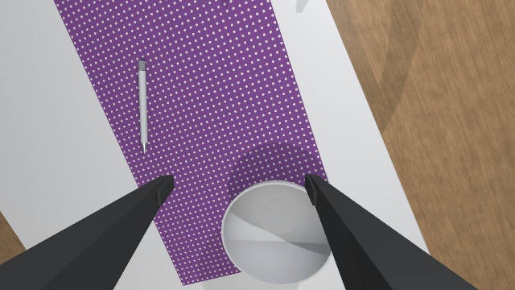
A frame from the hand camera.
Q1. State the lateral offset of the bowl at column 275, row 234 with respect to the gripper tips. Use centimetres. Just the number. Count right as positive.
A1. 4.5

Q2. How far is the bowl from the tool's pointing line, up or down, in the wrist camera image, in centimetres? Just the number. Count down as positive.
A2. 19.6

Q3. Do you know how far the fingertips are from the pen, in centimetres? Just the number.
A3. 29.1

Q4. How far laterally do the gripper fingers have to travel to be aligned with pixel column 278, row 136, in centimetres? Just the number. Count right as positive.
A4. 4.7

Q5. Report the distance the bowl lies ahead of the fingertips along the gripper's heading. Use centimetres. Just the number.
A5. 19.1

Q6. Looking down from my wrist, is pixel column 74, row 68 off to my left? (Y/N)
A6. Y

Q7. Suppose you drive the end effector forward by 10cm. Would you still come up short of pixel column 74, row 68? (Y/N)
A7. Y

